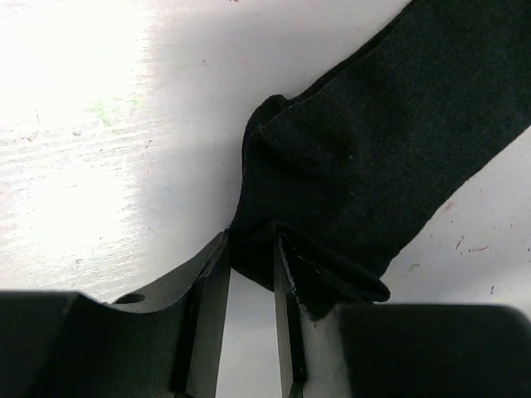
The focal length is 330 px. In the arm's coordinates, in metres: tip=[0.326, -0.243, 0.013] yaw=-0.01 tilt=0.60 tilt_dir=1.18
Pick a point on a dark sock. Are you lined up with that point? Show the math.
Dark sock: at (353, 162)
Spot straight below the gripper: (251, 239)
Offset right in the image: about 0.045 m
Offset up in the image: about 0.035 m
Image right, in the arm's axes = (cos(yaw), sin(yaw)) = (cos(-0.01), sin(-0.01)) = (1.000, -0.010)
Image up, in the arm's axes = (-sin(yaw), cos(yaw)) = (0.010, 1.000)
Move = offset right * image right + offset up * image up = 0.045 * (1.000, -0.010) + 0.035 * (0.010, 1.000) = (0.045, 0.035) m
New position = tip + move = (0.326, -0.243) + (0.045, 0.035) = (0.371, -0.208) m
Distance to move = sqrt(0.045^2 + 0.035^2) = 0.057 m
Lined up (within 0.02 m)? 0.057 >= 0.02, so no
